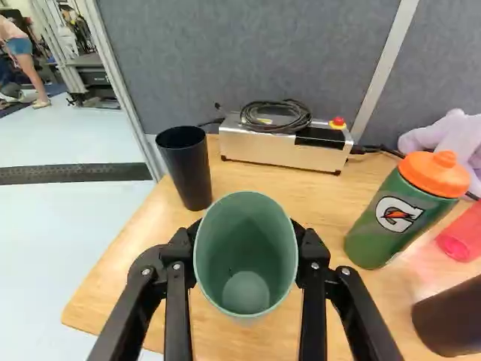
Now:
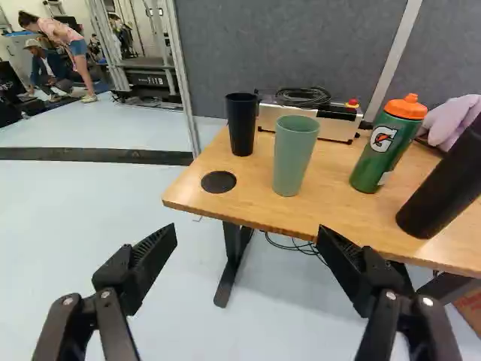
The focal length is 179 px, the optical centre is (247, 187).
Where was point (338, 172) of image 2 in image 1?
[327, 227]
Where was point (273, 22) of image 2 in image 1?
[229, 15]
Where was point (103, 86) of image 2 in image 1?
[56, 87]
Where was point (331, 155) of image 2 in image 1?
[315, 196]
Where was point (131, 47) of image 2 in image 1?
[90, 40]
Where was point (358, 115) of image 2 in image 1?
[347, 142]
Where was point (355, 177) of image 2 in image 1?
[352, 245]
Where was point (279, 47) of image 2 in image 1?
[241, 48]
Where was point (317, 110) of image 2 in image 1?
[295, 137]
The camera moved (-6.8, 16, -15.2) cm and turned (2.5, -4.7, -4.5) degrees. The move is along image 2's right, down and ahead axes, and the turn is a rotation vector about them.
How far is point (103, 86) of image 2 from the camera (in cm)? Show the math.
Same point in image 1: (56, 87)
Lens distortion: too large to triangulate
Depth ≈ 391.6 cm
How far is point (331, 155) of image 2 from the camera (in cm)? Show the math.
Same point in image 1: (315, 196)
Lens distortion: small
Corrected for the turn = (315, 196) rotated by (-2.5, 4.7, 4.5) degrees = (331, 210)
Shift in y = 210 - 155 = 55 px
Pixels from centre = 210 - 187 = 23 px
Depth = (focal length × move down - pixels from centre × move ahead) / shift = (179 × 16 - 23 × (-15.2)) / 55 = (2864 - (-349.6)) / 55 = 3213.6 / 55 = 58.4 cm
